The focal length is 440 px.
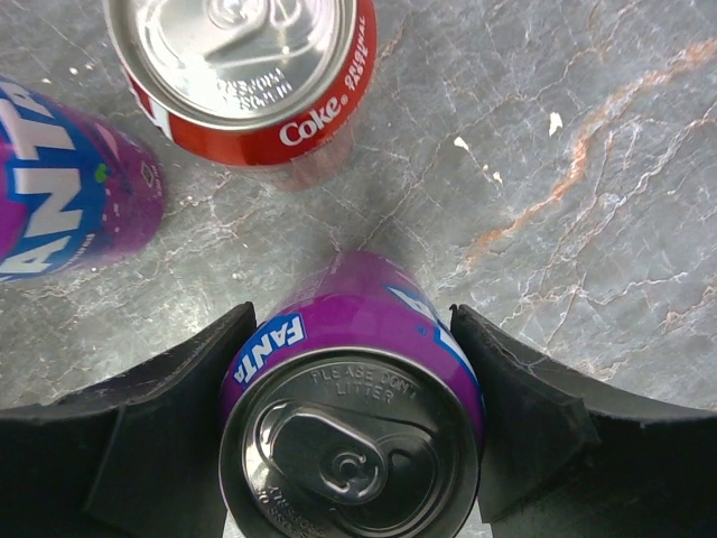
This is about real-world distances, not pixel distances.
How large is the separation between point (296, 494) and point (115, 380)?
0.140 feet

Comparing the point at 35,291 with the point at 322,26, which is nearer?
the point at 322,26

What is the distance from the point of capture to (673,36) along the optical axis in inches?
8.25

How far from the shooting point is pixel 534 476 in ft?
0.271

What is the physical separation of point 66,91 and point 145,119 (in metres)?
0.038

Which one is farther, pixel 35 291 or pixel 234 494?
pixel 35 291

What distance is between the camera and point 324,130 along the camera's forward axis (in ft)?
0.355

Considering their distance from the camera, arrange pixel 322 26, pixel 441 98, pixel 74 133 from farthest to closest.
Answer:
pixel 441 98 > pixel 74 133 > pixel 322 26

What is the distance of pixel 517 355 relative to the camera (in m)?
0.100

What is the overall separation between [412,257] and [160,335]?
12.9cm

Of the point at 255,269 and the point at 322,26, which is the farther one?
the point at 255,269

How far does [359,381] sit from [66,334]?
7.51 inches

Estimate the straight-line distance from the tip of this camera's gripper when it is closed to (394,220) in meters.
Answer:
0.078

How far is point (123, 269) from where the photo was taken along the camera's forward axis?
0.210m

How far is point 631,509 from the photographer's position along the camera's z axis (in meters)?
0.059

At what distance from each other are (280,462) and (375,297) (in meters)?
0.041

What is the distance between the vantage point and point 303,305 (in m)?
0.102

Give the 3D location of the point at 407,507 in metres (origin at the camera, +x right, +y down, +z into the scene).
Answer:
(0.010, 0.048, 0.089)

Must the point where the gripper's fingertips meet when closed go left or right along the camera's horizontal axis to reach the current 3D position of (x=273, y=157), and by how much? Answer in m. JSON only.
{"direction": "left", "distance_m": 0.019}

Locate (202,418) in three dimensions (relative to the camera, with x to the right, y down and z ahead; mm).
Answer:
(-35, 33, 97)

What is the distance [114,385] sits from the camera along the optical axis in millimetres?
83

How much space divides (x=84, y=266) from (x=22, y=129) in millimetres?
68

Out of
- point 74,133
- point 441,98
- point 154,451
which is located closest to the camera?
point 154,451

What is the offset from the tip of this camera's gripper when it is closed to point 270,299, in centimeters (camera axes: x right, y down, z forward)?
(-4.1, -0.2, 6.5)

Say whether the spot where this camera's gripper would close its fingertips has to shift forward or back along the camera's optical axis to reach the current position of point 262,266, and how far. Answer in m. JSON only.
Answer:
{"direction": "forward", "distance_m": 0.063}

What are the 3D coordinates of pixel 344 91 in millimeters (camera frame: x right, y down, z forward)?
(-3, -43, 104)

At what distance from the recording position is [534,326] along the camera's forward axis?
221 mm
